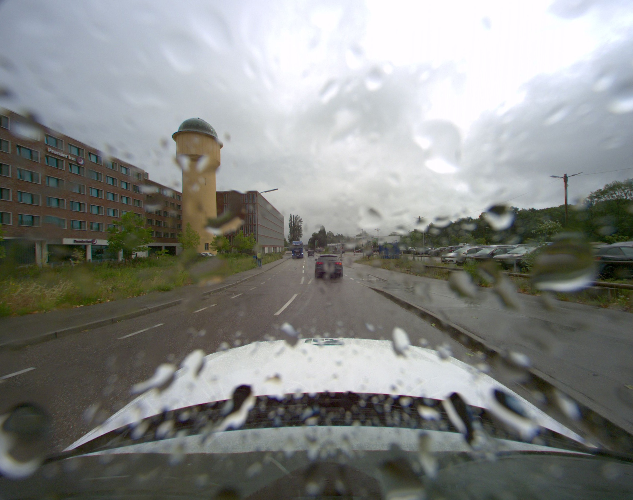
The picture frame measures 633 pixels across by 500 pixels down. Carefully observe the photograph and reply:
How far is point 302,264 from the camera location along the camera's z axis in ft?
95.5

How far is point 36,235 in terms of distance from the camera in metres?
33.1

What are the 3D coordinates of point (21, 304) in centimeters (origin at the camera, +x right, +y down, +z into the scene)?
(-775, 142, 613)

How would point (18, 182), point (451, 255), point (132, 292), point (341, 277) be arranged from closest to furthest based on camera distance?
1. point (132, 292)
2. point (341, 277)
3. point (451, 255)
4. point (18, 182)

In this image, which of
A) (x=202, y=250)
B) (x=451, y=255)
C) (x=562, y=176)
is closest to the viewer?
(x=451, y=255)

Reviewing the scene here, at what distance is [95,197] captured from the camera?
137 feet

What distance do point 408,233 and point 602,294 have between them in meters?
16.5

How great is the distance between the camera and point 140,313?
20.5ft

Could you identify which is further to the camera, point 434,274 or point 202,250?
point 202,250

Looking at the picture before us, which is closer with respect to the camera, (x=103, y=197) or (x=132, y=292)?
(x=132, y=292)

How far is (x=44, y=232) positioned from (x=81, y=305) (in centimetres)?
4289

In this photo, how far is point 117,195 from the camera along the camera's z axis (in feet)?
154

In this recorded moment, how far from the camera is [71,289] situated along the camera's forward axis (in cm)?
703

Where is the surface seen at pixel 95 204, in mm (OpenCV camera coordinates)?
(-40129, -7799, 42160)

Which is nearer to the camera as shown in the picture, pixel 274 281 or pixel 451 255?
pixel 274 281

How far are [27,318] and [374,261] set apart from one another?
78.6ft

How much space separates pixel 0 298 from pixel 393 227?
29707 millimetres

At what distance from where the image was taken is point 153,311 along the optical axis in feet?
21.1

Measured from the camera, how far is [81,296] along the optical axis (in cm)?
714

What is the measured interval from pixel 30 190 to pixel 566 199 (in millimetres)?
65334

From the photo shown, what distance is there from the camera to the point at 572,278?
6.63m

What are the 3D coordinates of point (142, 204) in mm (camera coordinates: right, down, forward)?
(-40365, -9921, 53658)

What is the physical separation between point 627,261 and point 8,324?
668 inches
